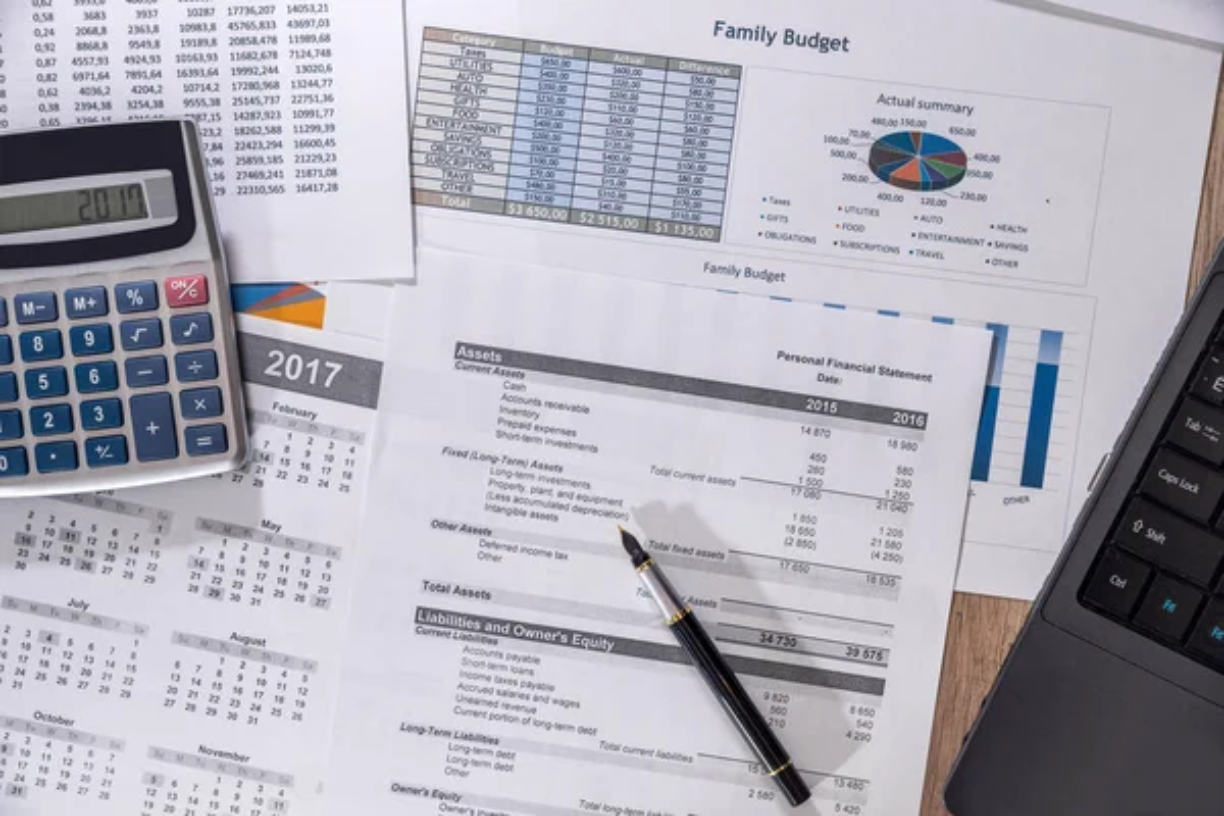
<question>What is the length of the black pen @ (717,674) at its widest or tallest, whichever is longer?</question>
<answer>about 11.8 cm</answer>
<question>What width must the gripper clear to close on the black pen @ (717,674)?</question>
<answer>about 1.0 cm</answer>
